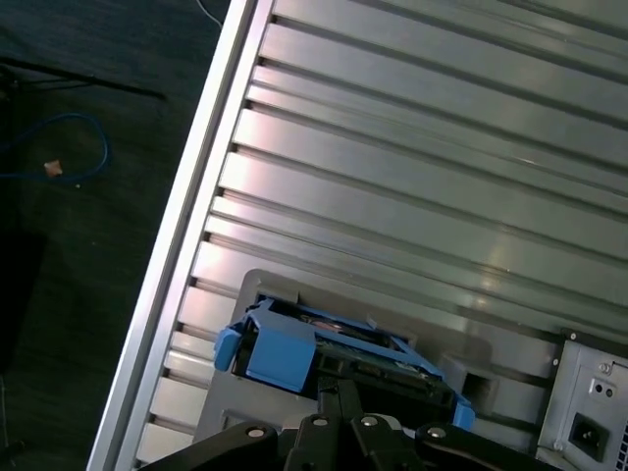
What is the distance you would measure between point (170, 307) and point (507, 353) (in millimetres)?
291

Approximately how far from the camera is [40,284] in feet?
3.726

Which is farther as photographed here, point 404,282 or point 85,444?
point 85,444

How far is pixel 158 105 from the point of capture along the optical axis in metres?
1.173

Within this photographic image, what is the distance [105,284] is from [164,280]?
3.142ft

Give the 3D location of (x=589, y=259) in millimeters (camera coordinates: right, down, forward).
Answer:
(241, 17, 336)

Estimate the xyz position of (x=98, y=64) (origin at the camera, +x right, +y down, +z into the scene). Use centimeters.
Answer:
(-66.1, -53.8, 117.6)

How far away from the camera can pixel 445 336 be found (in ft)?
1.067

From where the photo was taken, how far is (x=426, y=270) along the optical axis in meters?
0.332

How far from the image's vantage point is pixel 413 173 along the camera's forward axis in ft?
1.097

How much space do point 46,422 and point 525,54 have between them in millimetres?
1439

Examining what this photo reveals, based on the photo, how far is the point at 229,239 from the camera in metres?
0.331

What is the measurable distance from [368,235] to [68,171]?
1157mm

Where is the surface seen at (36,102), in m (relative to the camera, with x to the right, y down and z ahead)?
(-0.839, -0.415, 1.160)

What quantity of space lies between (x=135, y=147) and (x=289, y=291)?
41.18 inches

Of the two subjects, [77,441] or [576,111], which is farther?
[77,441]

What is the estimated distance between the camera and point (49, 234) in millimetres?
1143

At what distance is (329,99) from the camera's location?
1.100 feet

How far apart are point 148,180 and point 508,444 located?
112.4cm

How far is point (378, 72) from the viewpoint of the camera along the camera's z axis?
0.336m

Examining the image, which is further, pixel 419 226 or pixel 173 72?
pixel 173 72
